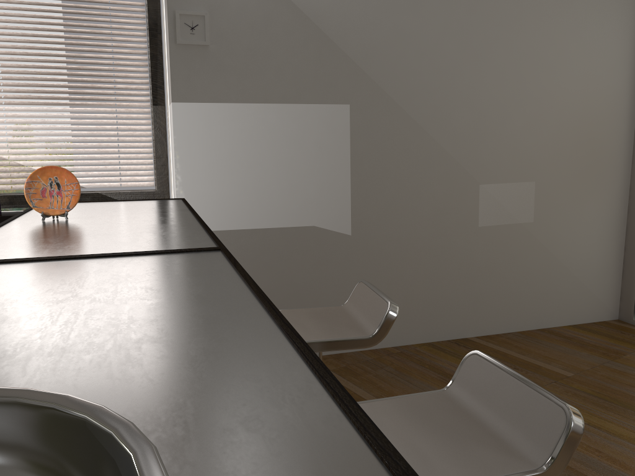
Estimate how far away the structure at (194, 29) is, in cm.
312.8
